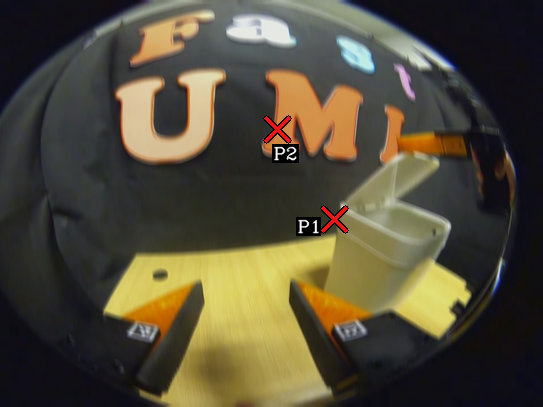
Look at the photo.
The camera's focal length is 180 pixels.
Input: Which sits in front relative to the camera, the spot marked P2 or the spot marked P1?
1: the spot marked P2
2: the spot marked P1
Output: 1: the spot marked P2
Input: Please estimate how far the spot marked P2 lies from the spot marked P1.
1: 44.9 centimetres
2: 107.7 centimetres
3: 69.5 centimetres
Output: 1: 44.9 centimetres
